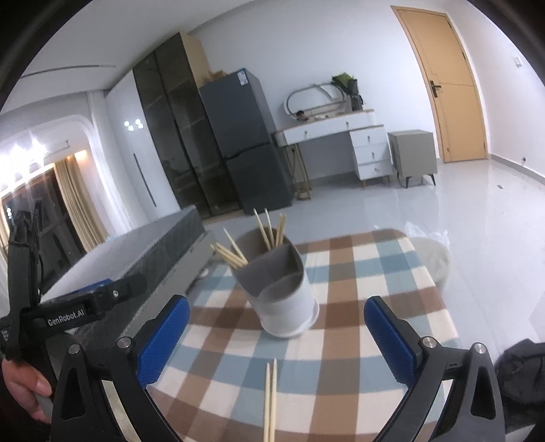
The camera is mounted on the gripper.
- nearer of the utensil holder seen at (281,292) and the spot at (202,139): The utensil holder seen at (281,292)
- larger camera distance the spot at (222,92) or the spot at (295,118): The spot at (295,118)
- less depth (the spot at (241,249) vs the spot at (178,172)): The spot at (241,249)
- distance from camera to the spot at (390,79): 155 centimeters
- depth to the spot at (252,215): 211 centimeters
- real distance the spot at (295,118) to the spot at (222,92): 81 centimeters
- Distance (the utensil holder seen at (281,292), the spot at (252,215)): 182 centimeters
